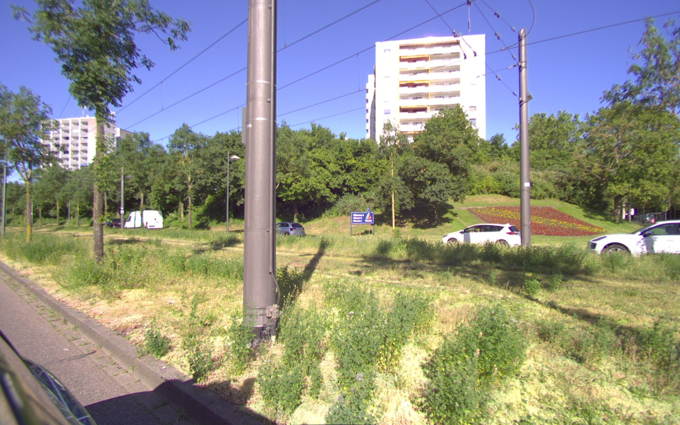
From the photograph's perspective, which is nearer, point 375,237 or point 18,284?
point 18,284

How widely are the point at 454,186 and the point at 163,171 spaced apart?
23977mm

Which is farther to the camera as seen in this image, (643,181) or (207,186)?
(207,186)

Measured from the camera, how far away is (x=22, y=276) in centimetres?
844

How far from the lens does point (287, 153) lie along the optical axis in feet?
71.5

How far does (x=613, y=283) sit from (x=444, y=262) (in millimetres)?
4232

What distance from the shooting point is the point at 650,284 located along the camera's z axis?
6873 mm

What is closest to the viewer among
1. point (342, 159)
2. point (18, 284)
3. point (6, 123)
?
point (18, 284)

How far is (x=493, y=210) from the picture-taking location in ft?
114

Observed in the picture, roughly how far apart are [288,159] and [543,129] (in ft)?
176

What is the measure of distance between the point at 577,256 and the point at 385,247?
18.4 ft

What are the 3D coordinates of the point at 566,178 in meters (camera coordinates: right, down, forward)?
(25.35, -3.48, 38.69)

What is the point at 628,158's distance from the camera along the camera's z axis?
30164mm

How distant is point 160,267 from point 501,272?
849 centimetres

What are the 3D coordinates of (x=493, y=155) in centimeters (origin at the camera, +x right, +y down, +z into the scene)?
(2053, -704, 4560)

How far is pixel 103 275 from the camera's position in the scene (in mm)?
6888

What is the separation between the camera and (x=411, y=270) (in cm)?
904

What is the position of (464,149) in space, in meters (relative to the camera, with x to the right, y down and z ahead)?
(10.59, -4.88, 28.88)

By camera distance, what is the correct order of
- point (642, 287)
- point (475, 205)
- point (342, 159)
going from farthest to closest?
point (342, 159)
point (475, 205)
point (642, 287)

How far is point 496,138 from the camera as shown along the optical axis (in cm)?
4808

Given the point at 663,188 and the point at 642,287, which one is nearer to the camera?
the point at 642,287

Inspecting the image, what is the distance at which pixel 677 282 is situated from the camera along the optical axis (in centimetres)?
745

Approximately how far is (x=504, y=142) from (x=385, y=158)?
3798 cm
